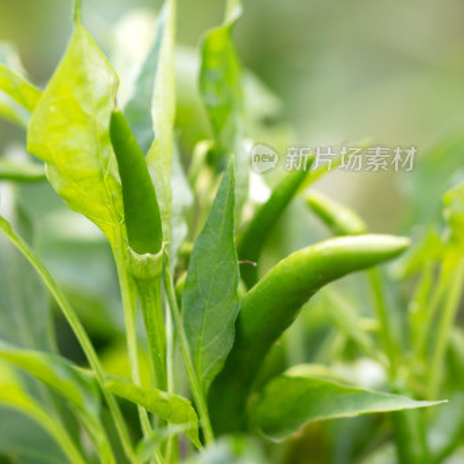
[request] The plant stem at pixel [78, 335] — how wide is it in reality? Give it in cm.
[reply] 0.2
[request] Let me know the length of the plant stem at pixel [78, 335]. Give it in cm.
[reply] 4.3
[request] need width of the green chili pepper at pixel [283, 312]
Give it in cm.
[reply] 0.8
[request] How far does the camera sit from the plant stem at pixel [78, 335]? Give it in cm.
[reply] 24.9
